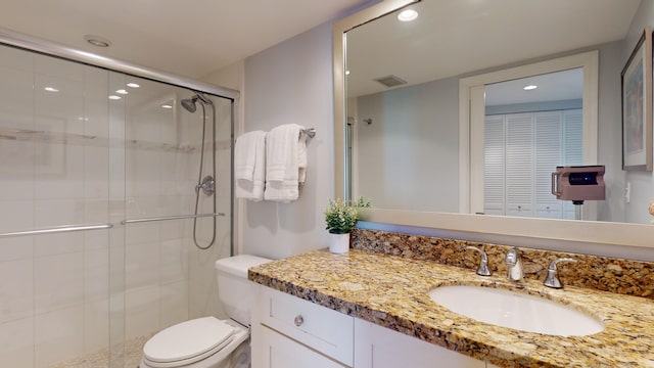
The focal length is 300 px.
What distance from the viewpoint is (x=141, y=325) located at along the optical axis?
2.13 metres

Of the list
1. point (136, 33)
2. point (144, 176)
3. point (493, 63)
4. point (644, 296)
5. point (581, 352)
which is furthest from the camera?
point (144, 176)

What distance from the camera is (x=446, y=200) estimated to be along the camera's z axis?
125 centimetres

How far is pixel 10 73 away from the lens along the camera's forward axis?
1645mm

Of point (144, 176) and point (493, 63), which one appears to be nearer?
point (493, 63)

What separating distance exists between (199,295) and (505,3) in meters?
2.51

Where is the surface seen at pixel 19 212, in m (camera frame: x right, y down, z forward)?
(-1.78, 0.16, 1.77)

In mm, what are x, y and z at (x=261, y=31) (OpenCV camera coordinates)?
(-371, -861, 1715)

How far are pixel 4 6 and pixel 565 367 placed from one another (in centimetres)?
251

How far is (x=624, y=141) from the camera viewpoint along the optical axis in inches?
36.3

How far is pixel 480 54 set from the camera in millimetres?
1186

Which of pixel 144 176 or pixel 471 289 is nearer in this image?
pixel 471 289

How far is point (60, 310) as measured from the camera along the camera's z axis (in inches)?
75.8

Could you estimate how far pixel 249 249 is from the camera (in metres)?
2.07

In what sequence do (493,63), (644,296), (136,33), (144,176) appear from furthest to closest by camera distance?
(144,176)
(136,33)
(493,63)
(644,296)

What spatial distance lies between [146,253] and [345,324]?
186 cm

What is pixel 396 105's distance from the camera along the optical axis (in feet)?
4.65

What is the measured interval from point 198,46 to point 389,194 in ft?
4.96

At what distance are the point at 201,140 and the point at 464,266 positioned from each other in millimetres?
1920

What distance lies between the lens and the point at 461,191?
121 cm

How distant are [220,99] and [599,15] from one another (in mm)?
1992

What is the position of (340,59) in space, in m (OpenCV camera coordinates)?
(0.07, -0.63, 1.56)

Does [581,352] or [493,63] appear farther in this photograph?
[493,63]
